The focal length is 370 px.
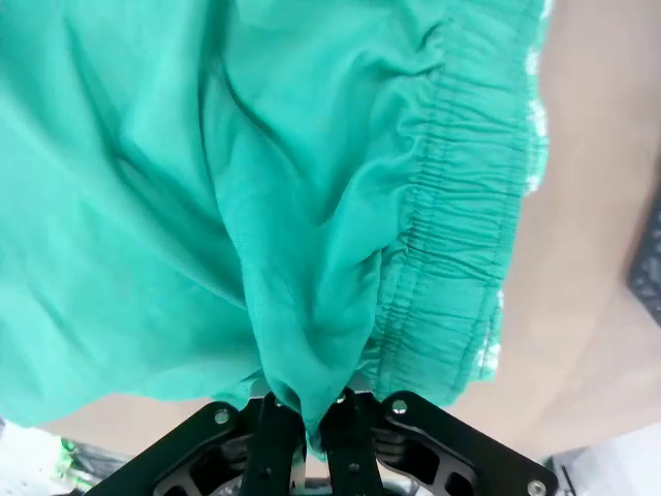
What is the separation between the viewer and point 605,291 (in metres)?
0.187

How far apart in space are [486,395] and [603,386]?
0.114m

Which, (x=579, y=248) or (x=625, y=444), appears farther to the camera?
(x=625, y=444)

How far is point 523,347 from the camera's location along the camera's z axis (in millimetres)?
208

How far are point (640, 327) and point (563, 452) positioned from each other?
0.159 metres

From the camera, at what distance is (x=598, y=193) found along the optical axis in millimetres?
157

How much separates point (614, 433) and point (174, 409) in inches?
16.27

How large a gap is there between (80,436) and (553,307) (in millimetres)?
409

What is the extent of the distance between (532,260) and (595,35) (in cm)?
12.1

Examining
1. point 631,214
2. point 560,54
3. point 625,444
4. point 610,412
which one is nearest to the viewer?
point 560,54

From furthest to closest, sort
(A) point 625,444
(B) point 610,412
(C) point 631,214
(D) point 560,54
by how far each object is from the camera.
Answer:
(A) point 625,444
(B) point 610,412
(C) point 631,214
(D) point 560,54

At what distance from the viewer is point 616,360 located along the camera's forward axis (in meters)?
0.218

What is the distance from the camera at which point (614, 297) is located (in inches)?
7.45

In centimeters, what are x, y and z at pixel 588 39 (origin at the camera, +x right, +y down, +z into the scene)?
(11.7, -10.0, 12.0)

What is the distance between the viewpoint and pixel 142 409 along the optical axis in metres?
0.243

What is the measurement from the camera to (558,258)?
7.01 inches

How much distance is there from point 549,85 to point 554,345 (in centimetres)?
15.8

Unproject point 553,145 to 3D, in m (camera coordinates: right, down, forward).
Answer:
(0.104, -0.054, 0.149)

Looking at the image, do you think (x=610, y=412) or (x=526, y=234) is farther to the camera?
(x=610, y=412)

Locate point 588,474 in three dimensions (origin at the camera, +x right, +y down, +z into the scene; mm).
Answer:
(1385, 1155, 1429)

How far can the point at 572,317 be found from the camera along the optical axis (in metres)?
0.196

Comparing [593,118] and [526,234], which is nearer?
[593,118]

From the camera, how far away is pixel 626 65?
0.403ft
